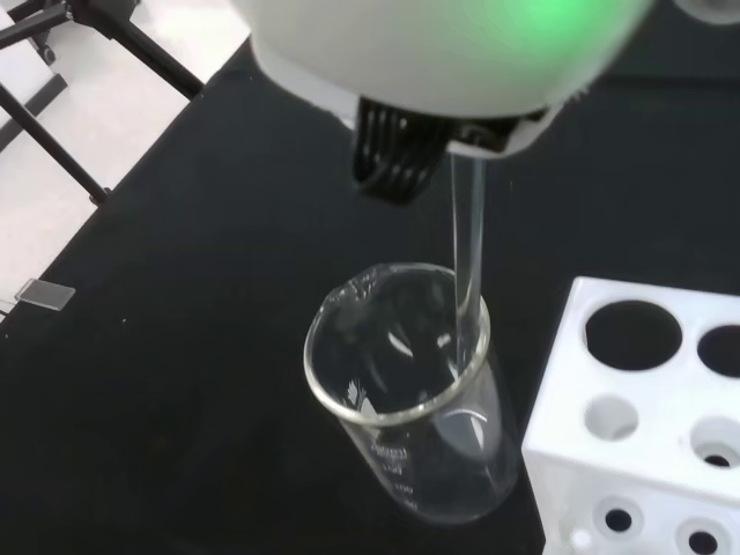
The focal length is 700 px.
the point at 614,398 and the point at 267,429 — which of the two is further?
the point at 267,429

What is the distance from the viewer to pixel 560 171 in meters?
0.413

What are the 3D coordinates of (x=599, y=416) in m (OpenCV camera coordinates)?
(0.071, 0.043, 0.222)

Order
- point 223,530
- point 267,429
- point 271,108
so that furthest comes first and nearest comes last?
point 271,108 → point 267,429 → point 223,530

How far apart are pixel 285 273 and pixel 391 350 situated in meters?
0.156

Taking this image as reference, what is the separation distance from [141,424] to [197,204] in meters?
0.172

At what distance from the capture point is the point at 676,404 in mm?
215

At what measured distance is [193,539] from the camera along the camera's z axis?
328 mm

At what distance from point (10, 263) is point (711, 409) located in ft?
6.055

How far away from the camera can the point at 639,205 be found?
0.380 m

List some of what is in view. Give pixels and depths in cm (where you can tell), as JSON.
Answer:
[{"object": "thin glass rod", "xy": [467, 242]}, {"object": "white test tube rack", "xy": [648, 428], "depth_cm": 21.2}, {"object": "small clear glass beaker", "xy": [412, 402]}]

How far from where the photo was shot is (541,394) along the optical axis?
228mm

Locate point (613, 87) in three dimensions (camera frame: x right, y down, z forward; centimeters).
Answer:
(15.1, -12.0, 44.7)

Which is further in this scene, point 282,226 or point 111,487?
point 282,226

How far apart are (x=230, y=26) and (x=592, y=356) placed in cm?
216.6

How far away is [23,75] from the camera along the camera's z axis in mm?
2153

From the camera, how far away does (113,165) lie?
1.877 meters

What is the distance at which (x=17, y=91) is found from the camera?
83.62 inches
